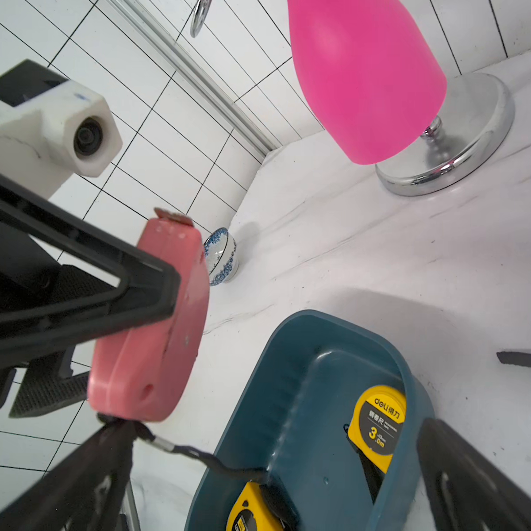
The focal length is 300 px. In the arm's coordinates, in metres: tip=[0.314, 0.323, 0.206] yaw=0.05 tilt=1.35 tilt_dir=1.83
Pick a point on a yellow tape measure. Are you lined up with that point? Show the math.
Yellow tape measure: pixel (377, 423)
Spot straight below the gripper: (478, 517)
Gap right in the image ≈ -0.043 m
Gap up in the image ≈ 0.058 m
Image right, in the arm's axes = (cos(yaw), sin(yaw)) = (cos(0.05), sin(0.05)) = (0.999, 0.050)
Image up, in the arm's axes = (-sin(yaw), cos(yaw)) = (-0.050, 0.999)
Move = gap right × image right + gap up × image up = -0.043 × (0.999, 0.050) + 0.058 × (-0.050, 0.999) = (-0.046, 0.056) m
New position = tip + move = (0.314, 0.323) + (-0.046, 0.056) = (0.268, 0.379) m
Distance to move = √((-0.046)² + 0.056²) = 0.072 m
Lined up (within 0.02 m)? 0.072 ≥ 0.02, so no
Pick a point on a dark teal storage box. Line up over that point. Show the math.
Dark teal storage box: pixel (324, 360)
Spot straight below the gripper: (478, 517)
Gap right in the image ≈ -0.095 m
Gap up in the image ≈ 0.136 m
Image right, in the arm's axes = (cos(yaw), sin(yaw)) = (cos(0.05), sin(0.05)) = (0.999, 0.050)
Image up, in the arm's axes = (-sin(yaw), cos(yaw)) = (-0.050, 0.999)
Move = gap right × image right + gap up × image up = -0.095 × (0.999, 0.050) + 0.136 × (-0.050, 0.999) = (-0.102, 0.131) m
New position = tip + move = (0.314, 0.323) + (-0.102, 0.131) = (0.212, 0.454) m
Distance to move = √((-0.102)² + 0.131²) = 0.166 m
Already lined up (within 0.02 m)? 0.166 ≥ 0.02, so no
